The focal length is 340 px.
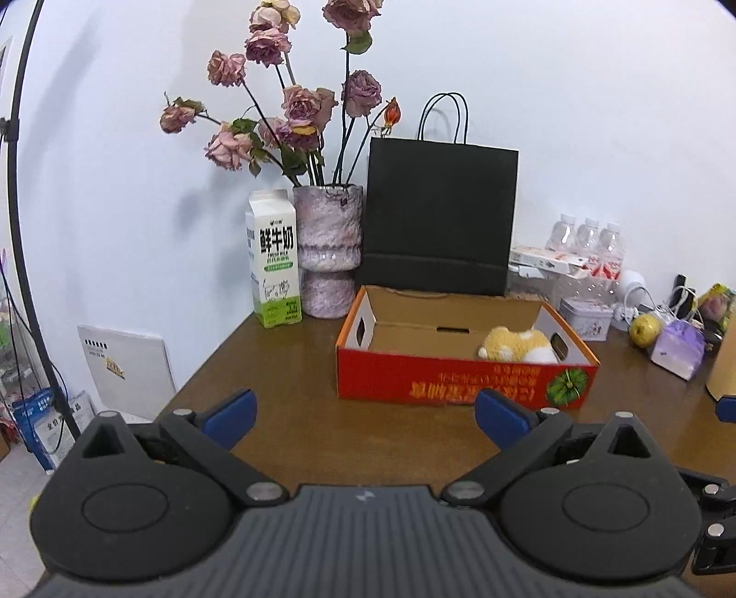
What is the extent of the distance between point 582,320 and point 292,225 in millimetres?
545

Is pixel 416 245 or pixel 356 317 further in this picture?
pixel 416 245

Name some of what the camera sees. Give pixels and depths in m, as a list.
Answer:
- black paper bag (439, 215): 0.538 m
- yellow-and-white plush toy (518, 344): 0.441 m
- brown table (284, 369): 0.459 m
- white board (127, 362): 0.861 m

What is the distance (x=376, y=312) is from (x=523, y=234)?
0.343 m

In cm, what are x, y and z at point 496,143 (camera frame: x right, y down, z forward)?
(25.3, -31.7, 57.8)

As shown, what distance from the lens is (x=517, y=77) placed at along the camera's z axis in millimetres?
518

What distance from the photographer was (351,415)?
1.229 ft

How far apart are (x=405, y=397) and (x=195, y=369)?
0.689m

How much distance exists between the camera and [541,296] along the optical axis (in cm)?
57.6

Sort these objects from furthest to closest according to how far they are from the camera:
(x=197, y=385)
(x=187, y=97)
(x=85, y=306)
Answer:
(x=85, y=306) > (x=187, y=97) > (x=197, y=385)

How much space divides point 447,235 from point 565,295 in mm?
292

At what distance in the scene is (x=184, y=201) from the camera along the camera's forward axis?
26.79 inches

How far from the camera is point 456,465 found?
0.302m

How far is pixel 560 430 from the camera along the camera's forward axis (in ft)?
0.264

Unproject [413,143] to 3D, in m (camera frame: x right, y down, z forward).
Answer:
(0.077, -0.264, 0.507)

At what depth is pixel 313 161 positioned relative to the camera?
20.01 inches

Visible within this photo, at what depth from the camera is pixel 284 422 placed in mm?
358

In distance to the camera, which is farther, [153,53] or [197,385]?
[153,53]
